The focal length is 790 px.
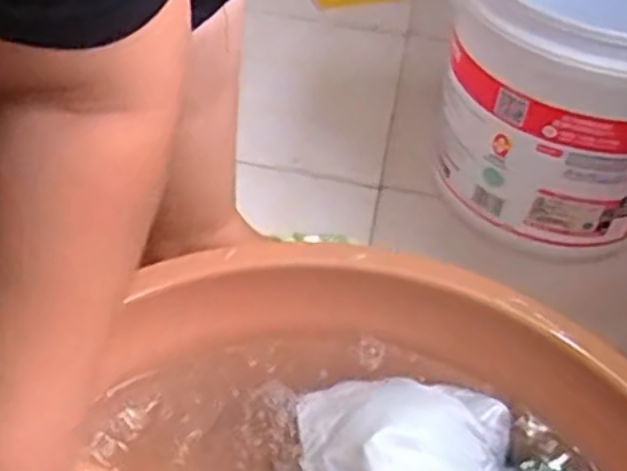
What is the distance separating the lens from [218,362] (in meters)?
0.556

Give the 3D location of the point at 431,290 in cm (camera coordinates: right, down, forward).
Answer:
(8.0, 3.6, 55.5)

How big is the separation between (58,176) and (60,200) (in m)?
0.011

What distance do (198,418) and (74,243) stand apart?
215 mm

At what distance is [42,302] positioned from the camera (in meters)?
0.356

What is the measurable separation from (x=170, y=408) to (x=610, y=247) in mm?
476

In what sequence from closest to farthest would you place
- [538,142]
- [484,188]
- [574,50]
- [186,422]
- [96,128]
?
[96,128], [186,422], [574,50], [538,142], [484,188]

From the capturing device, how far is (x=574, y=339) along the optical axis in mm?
525

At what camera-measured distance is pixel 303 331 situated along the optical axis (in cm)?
57.8

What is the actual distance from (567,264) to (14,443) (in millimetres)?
569

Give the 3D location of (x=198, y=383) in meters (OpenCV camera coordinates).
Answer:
(-0.078, 0.098, 0.542)

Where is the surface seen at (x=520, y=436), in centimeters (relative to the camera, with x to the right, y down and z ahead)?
(13.3, 12.8, 53.7)

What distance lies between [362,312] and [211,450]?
0.458 feet

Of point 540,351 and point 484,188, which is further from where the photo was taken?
point 484,188

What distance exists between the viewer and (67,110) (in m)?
0.327

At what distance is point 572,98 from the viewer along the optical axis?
0.635m

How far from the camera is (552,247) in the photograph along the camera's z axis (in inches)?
30.22

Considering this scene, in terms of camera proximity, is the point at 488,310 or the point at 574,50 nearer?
the point at 488,310

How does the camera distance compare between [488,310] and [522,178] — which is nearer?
[488,310]

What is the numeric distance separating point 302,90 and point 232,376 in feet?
1.696

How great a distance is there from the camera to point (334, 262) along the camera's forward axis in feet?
1.854

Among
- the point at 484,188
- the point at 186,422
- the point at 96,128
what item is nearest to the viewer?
the point at 96,128

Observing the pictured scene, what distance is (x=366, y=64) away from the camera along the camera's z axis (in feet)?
3.326
